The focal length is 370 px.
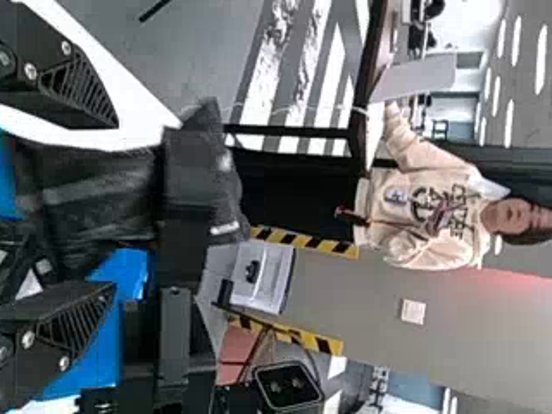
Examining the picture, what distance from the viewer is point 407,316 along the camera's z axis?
2224 mm

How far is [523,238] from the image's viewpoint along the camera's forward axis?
149.0 centimetres

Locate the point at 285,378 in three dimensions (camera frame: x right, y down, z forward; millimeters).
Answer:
(7, 142, 310)

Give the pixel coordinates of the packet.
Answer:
(90, 200)

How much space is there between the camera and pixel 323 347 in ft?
7.588

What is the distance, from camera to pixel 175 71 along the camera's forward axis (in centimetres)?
175.7

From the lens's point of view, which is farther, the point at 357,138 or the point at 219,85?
the point at 219,85

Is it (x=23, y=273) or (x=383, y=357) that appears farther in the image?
(x=383, y=357)

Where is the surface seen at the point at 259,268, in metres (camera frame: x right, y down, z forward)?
(-0.116, 0.411, 2.511)

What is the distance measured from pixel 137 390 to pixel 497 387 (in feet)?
7.574

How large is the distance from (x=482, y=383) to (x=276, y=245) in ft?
4.451

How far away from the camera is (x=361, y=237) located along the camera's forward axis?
1615 mm

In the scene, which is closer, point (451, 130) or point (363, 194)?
point (363, 194)

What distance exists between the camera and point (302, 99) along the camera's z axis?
336.0cm

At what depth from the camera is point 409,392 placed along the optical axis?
7215 mm

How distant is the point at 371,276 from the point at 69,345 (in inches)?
93.00

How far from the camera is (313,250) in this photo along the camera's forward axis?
8.354 feet

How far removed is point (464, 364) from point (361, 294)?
63.5 cm
